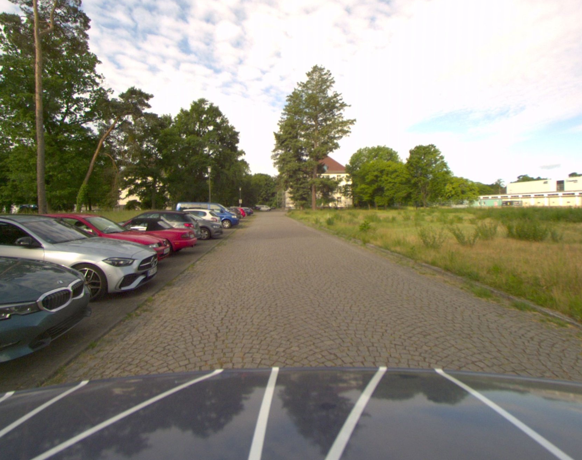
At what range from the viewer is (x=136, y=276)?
5686mm

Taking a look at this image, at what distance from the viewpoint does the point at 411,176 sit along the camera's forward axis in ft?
174

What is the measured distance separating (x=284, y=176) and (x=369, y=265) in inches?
2435

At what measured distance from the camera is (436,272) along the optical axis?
7.94 m

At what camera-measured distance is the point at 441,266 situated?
7.86 meters

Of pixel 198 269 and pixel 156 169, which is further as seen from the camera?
pixel 156 169

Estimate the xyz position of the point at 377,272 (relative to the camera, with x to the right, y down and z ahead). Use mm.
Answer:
(2148, 1035, 8101)

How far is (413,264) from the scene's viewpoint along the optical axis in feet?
29.0

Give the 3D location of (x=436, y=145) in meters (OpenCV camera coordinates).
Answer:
(24.53, -14.27, 54.01)

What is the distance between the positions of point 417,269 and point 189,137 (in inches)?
2570

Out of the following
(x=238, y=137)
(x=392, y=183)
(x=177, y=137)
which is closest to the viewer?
(x=177, y=137)

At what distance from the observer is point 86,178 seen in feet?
146

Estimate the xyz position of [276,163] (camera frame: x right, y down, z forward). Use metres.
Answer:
(-3.32, -14.58, 69.15)

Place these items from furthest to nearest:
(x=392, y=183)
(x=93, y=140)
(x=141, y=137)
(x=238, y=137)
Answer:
(x=238, y=137) → (x=392, y=183) → (x=93, y=140) → (x=141, y=137)

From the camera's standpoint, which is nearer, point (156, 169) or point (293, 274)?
point (293, 274)

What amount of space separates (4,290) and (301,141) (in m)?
62.1

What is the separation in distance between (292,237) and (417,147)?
45.8m

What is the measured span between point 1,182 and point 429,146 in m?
78.1

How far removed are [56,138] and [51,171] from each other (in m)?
4.48

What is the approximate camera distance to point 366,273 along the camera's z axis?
7893 mm

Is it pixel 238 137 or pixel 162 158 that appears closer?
pixel 162 158

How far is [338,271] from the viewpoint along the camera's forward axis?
26.4 feet

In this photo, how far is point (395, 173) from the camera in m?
64.7
